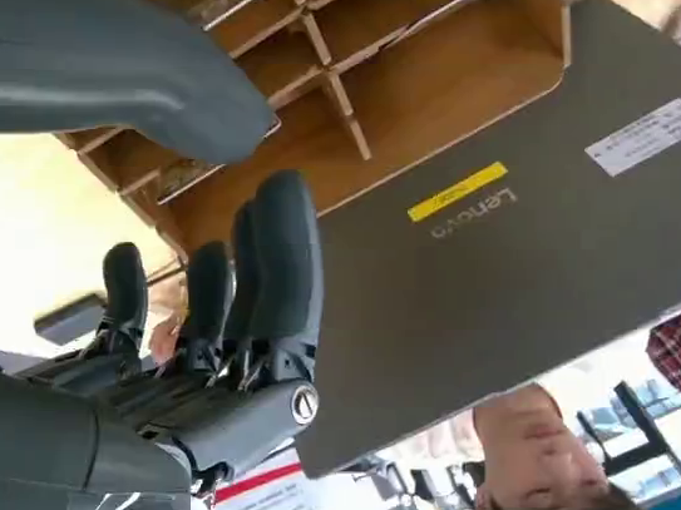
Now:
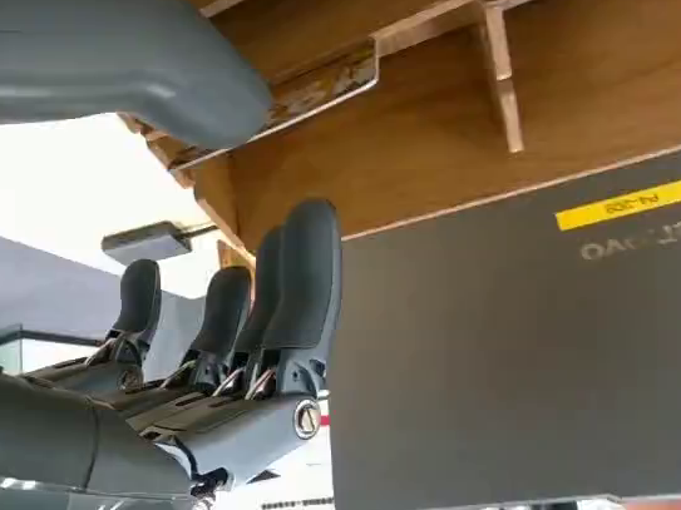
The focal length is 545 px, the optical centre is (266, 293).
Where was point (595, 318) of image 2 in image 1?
[452, 277]
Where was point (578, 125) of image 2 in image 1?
[400, 136]
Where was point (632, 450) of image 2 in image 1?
[500, 357]
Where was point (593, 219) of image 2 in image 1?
[433, 209]
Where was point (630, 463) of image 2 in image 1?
[501, 366]
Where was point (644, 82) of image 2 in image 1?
[429, 104]
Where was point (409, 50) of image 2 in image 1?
[287, 107]
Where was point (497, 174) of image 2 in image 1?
[360, 175]
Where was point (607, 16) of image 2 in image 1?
[399, 70]
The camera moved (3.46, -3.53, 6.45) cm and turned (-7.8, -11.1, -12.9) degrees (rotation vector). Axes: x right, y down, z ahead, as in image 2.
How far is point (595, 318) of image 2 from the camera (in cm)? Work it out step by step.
In image 1: (452, 277)
Lens distortion: small
Without the rotation = (452, 277) rotated by (7.8, 11.1, 12.9) degrees = (589, 257)
Parallax in y = 257 − 318 = -61 px
Pixels from centre = 257 − 293 = -36 px
Depth = (focal length × move down − pixels from centre × move ahead) / parallax = (545 × (-3.53) − (-36) × 6.45) / (-61) = (-1923.85 − (-232.2)) / (-61) = -1691.65 / (-61) = 27.7 cm
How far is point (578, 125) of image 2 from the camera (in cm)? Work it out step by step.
In image 1: (400, 136)
Lens distortion: small
Without the rotation = (400, 136) rotated by (7.8, 11.1, 12.9) degrees = (574, 88)
Parallax in y = 88 − 125 = -37 px
Pixels from centre = 88 − 293 = -205 px
Depth = (focal length × move down − pixels from centre × move ahead) / parallax = (545 × (-3.53) − (-205) × 6.45) / (-37) = (-1923.85 − (-1322.25)) / (-37) = -601.6 / (-37) = 16.3 cm
